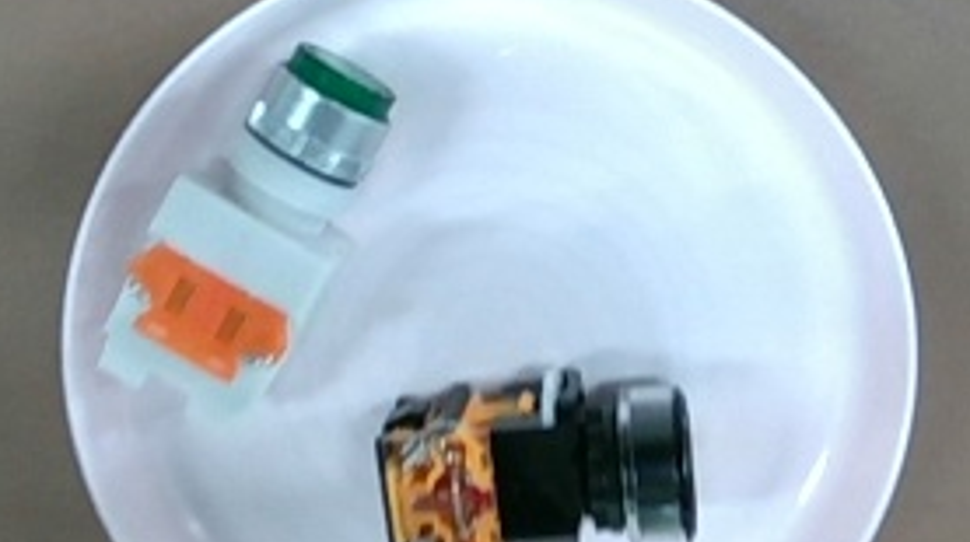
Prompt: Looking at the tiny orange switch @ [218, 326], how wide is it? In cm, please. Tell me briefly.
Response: About 1.8 centimetres, judging by the image.

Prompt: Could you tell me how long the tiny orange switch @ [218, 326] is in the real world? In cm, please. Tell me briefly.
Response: around 3.3 centimetres

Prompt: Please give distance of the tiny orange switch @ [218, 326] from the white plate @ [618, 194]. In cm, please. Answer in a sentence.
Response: My estimate is 9.0 centimetres.

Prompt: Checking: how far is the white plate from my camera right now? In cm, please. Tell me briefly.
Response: Close to 29.8 centimetres.

